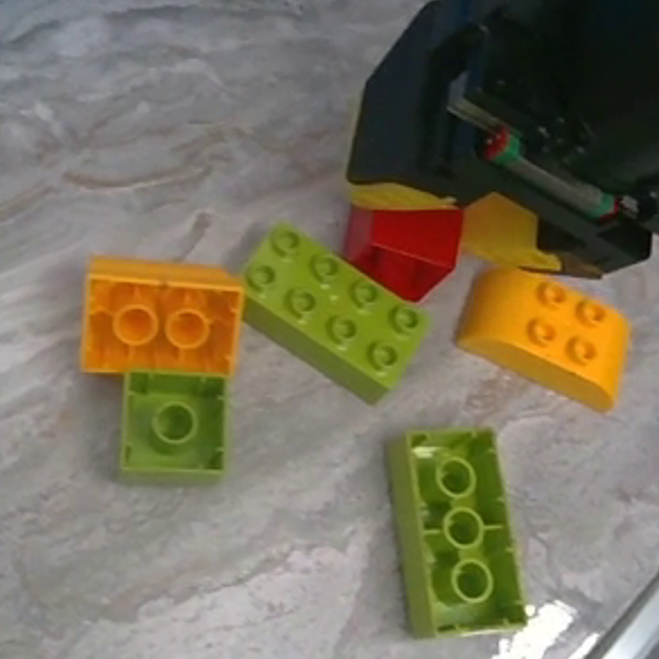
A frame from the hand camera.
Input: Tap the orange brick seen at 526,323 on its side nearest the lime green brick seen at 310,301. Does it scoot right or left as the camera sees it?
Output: right
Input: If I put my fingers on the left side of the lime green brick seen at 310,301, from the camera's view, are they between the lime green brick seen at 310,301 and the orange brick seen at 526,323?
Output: no
